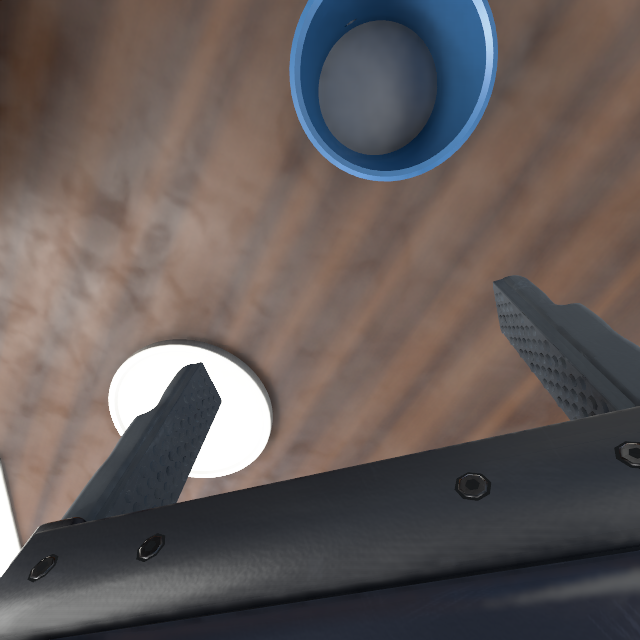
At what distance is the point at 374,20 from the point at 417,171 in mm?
104

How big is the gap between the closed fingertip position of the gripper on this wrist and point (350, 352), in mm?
145

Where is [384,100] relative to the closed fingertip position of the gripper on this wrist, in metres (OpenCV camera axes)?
(0.026, -0.130, 0.070)

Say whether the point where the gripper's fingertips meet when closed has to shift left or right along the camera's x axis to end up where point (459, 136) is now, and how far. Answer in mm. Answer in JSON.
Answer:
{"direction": "right", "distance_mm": 44}

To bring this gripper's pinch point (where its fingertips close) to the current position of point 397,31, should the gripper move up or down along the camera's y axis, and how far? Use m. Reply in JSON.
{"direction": "up", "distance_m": 0.159}

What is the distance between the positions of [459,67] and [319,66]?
0.230 ft

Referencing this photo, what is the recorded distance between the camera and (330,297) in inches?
11.13

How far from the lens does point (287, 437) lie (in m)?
0.34

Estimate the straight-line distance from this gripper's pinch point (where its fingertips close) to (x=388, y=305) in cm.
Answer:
13.4

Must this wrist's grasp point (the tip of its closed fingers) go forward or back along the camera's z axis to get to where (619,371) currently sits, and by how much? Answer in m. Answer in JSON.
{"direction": "back", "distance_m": 0.072}

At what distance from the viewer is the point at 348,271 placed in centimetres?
27.4

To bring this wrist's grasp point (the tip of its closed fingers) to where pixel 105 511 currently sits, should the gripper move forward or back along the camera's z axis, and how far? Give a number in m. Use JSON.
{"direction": "back", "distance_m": 0.057}

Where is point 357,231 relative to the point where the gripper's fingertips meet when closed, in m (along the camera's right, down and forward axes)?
(0.014, -0.066, 0.107)

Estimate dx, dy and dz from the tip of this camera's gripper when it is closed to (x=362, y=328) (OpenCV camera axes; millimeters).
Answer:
(20, -4, 136)

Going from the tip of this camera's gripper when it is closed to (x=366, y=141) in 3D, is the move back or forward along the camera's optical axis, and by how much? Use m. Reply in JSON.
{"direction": "forward", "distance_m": 0.079}

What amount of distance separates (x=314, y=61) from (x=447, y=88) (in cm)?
6.6

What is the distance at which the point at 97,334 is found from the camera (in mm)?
306

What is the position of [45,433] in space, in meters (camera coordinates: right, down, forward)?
(-0.233, 0.096, 0.350)

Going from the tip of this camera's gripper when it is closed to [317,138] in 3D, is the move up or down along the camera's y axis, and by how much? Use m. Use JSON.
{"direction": "up", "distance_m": 0.081}

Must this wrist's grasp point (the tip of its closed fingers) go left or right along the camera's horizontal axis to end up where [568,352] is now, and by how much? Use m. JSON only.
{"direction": "right", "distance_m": 0.048}
